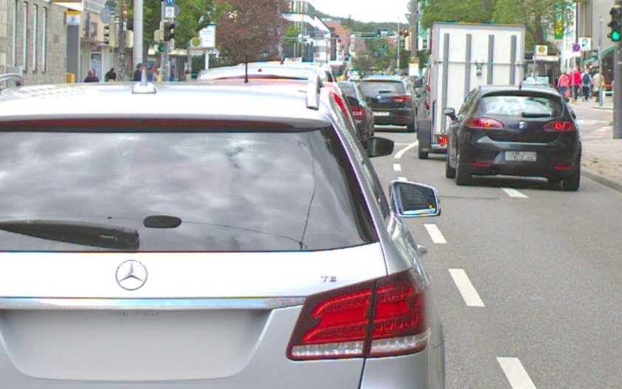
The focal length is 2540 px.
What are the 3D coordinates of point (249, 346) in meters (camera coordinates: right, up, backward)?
(-0.17, -0.41, -7.00)

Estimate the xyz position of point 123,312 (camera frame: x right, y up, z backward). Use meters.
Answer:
(-0.51, -0.32, -6.94)

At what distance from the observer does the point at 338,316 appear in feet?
22.7

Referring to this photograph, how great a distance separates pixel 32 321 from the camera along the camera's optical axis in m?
6.94

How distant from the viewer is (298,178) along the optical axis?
748 centimetres

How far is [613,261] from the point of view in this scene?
68.4 feet

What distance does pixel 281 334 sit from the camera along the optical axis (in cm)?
696

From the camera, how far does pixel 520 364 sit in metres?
13.3

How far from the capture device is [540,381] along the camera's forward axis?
500 inches

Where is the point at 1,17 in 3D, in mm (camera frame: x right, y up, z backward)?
(-7800, 4414, -63713)

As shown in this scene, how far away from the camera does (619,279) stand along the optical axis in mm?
19303

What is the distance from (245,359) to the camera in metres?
6.99
